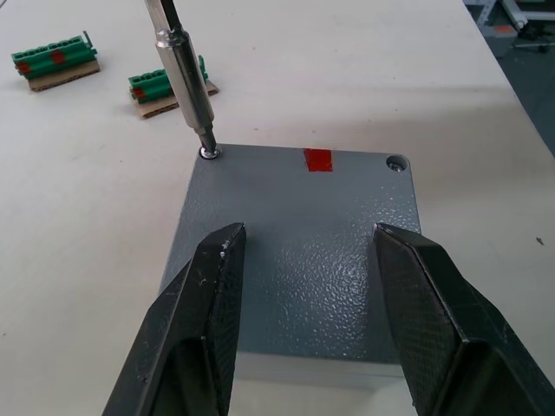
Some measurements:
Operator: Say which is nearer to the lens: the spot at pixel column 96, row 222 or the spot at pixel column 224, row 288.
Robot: the spot at pixel column 224, row 288
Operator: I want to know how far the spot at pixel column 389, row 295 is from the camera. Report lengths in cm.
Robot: 8.3cm
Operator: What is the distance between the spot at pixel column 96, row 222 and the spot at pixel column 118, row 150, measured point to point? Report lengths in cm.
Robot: 4.8cm
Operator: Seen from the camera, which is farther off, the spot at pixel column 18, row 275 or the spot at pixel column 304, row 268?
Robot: the spot at pixel column 18, row 275
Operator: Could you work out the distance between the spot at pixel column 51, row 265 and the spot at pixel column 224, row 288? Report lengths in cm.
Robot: 12.8cm
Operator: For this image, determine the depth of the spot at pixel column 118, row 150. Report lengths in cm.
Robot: 19.6cm
